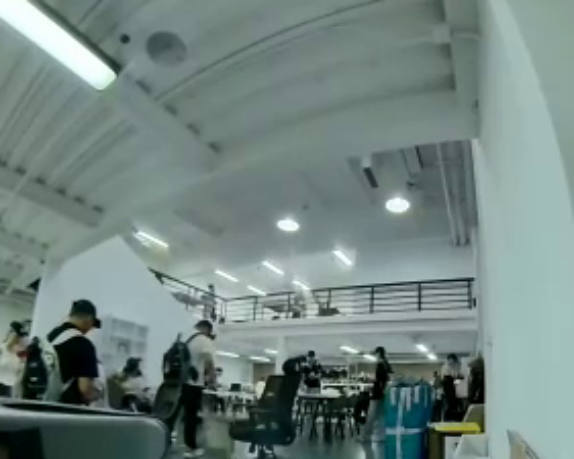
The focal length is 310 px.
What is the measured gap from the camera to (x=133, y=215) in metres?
3.29

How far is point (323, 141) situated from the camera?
220.0cm

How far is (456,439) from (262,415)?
1764 mm

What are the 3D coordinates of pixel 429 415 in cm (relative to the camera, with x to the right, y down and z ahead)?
(126.1, 168.9, 225.6)

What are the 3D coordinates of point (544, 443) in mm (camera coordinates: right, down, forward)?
(357, 290, 257)

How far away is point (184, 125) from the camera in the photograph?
250.7 centimetres

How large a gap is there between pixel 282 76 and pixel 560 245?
206.1 centimetres

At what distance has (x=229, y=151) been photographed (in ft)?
8.59

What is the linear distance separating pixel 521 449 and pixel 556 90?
2.053 feet

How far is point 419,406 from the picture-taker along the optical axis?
7.406ft

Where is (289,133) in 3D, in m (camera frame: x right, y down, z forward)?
(-0.002, -0.688, 2.361)

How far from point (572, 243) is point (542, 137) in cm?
17.1

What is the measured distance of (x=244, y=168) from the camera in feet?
8.33

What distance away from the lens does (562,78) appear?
0.29 m

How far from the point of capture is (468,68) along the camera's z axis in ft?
5.03

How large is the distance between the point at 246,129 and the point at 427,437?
3046 millimetres

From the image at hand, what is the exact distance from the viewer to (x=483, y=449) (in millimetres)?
1480
